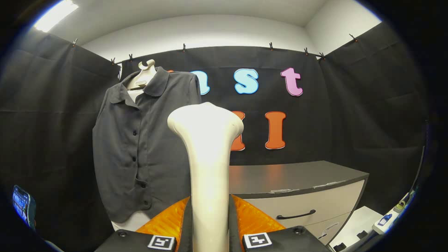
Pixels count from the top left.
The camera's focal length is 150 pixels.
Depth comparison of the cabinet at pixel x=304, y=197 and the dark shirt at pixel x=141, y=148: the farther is the dark shirt.
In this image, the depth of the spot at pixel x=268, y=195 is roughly 0.34 m.
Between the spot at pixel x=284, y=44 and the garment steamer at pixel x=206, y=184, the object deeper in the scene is the spot at pixel x=284, y=44.
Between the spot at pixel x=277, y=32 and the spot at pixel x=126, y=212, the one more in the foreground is the spot at pixel x=126, y=212.
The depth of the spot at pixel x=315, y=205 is 0.34 m.
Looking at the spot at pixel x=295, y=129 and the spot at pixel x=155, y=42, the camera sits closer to the spot at pixel x=295, y=129.
